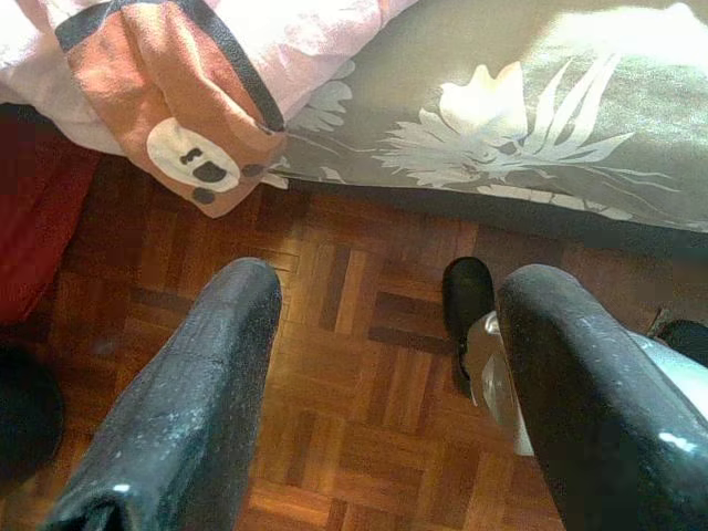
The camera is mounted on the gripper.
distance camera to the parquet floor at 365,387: 27 in
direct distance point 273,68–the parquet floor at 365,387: 22 in
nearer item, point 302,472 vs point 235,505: point 235,505
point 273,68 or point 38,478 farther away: point 38,478
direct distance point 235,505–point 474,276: 24 in
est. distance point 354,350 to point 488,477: 11 in
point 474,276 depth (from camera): 25 in
